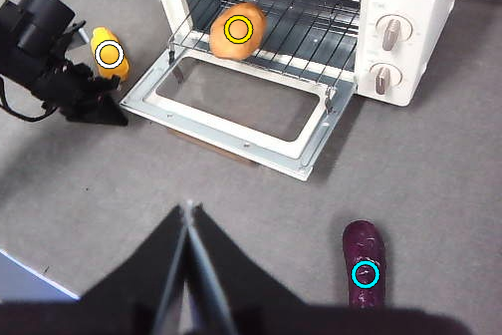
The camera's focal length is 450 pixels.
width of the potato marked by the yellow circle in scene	75 millimetres
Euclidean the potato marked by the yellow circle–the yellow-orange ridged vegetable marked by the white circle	245 millimetres
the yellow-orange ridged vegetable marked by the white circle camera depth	732 millimetres
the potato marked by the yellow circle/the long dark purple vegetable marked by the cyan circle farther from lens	the potato
